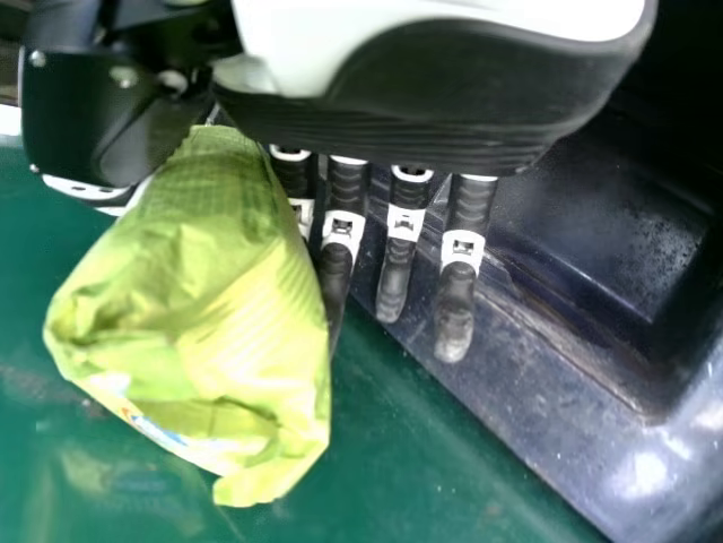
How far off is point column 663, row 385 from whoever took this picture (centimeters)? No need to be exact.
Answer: 10
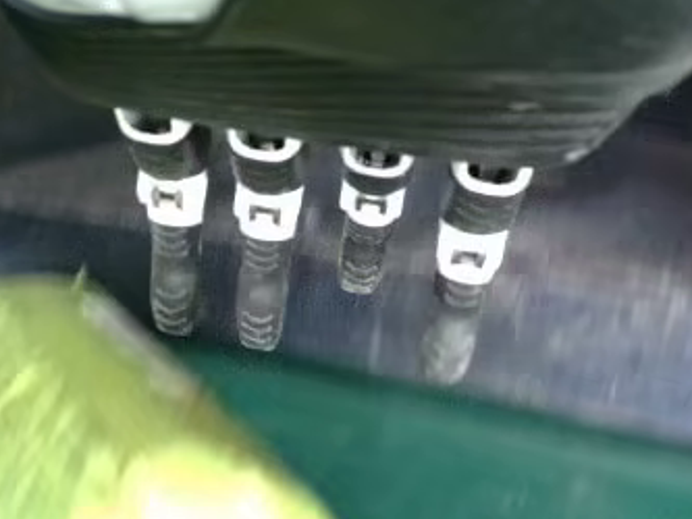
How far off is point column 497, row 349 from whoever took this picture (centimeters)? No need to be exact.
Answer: 21
